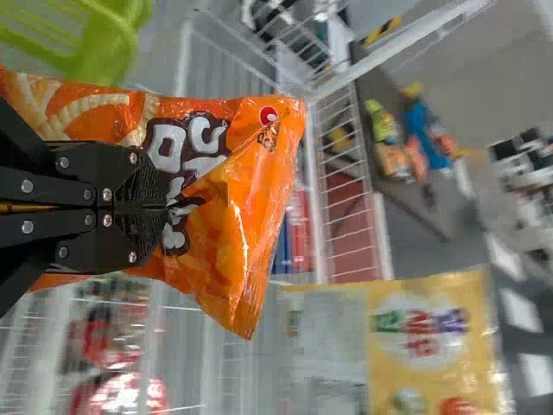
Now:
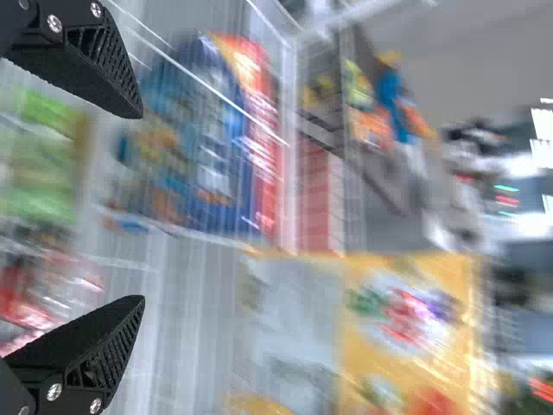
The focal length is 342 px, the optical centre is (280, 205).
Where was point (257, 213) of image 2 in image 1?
[295, 255]
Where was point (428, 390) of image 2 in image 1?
[450, 398]
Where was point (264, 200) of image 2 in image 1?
[300, 243]
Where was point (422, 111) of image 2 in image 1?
[456, 134]
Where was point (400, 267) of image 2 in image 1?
[415, 287]
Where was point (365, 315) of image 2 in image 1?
[386, 334]
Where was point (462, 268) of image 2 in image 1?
[470, 282]
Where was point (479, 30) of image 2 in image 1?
[499, 51]
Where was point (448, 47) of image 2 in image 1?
[469, 71]
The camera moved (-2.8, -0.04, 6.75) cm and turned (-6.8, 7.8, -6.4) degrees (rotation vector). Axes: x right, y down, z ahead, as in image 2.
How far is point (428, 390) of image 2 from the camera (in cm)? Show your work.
Same point in image 1: (450, 398)
Lens distortion: small
Corrected for the turn = (450, 398) rotated by (6.8, -7.8, 6.4) degrees = (370, 353)
Disparity in x = 370 - 428 = -58 px
Pixels from centre = 370 - 280 = 90 px
Depth = (focal length * move right - pixels from centre * move ahead) / disparity = (342 * (-2.8) - 90 * 6.75) / (-58) = (-957.6 - 607.5) / (-58) = -1565.1 / (-58) = 27.0 cm
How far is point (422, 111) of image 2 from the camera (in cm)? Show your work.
Same point in image 1: (456, 134)
Lens distortion: small
Corrected for the turn = (456, 134) rotated by (6.8, -7.8, 6.4) degrees = (413, 113)
Disparity in x = 413 - 422 = -9 px, too small to triangulate
Depth ~ 219.8 cm
